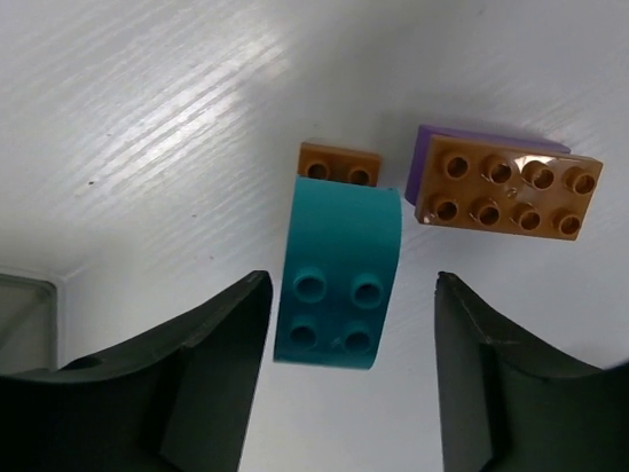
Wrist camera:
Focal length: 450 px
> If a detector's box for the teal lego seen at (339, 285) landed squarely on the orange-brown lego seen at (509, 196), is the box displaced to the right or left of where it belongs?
Right.
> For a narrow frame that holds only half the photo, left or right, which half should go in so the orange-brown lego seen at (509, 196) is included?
Right.
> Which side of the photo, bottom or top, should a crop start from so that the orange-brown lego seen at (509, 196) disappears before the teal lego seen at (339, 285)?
Top.
